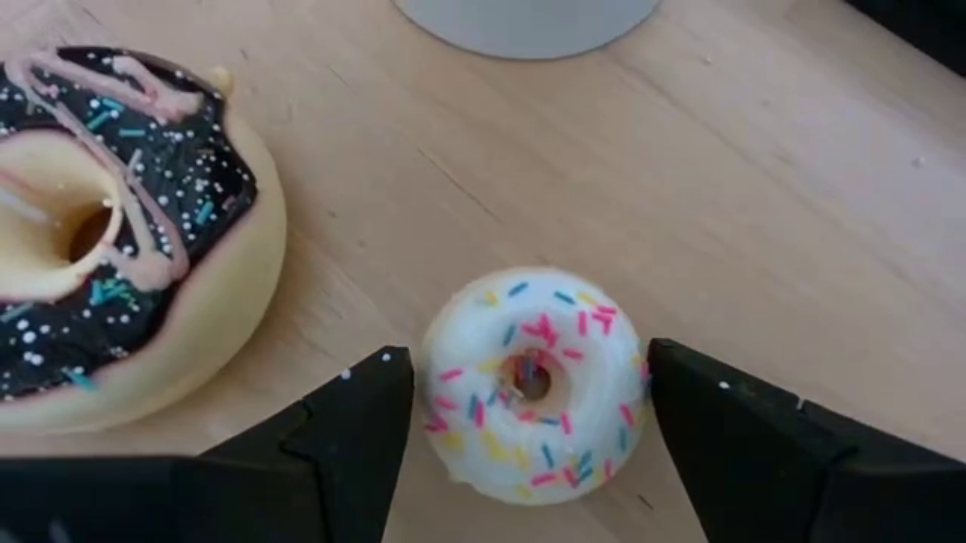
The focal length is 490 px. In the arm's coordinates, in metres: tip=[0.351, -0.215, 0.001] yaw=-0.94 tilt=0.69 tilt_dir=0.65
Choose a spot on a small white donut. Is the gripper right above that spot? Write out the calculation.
Small white donut: at (529, 395)
Going straight down, the gripper lands at: (533, 359)
Gap right in the picture ≈ -0.001 m
Gap up in the picture ≈ -0.009 m
Picture right, in the arm's axes = (cos(yaw), sin(yaw)) = (cos(-0.94), sin(-0.94)) = (0.590, -0.808)
Picture up, in the arm's axes = (-sin(yaw), cos(yaw)) = (0.808, 0.590)
Move = gap right × picture right + gap up × picture up = -0.001 × (0.590, -0.808) + (-0.009) × (0.808, 0.590) = (-0.008, -0.005) m
New position = tip + move = (0.351, -0.215) + (-0.008, -0.005) = (0.343, -0.220) m
Length of the move = √((-0.008)² + (-0.005)²) = 0.009 m
Lined up (within 0.02 m)? 0.009 < 0.02, so yes
